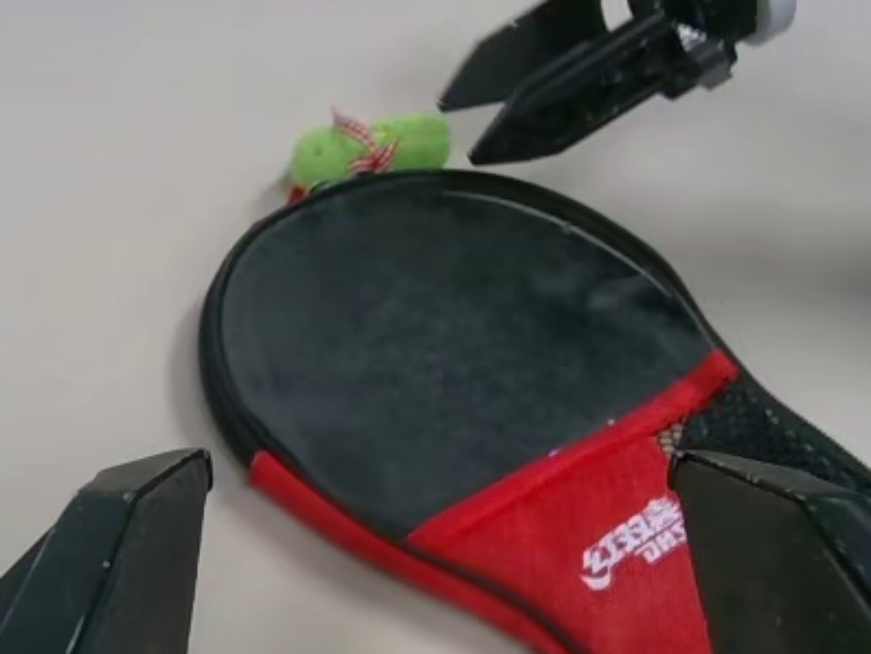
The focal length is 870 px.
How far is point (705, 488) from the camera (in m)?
0.10
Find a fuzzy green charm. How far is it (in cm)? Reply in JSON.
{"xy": [341, 150], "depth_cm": 36.9}
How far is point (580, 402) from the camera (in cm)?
28.1
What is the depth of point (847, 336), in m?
0.33
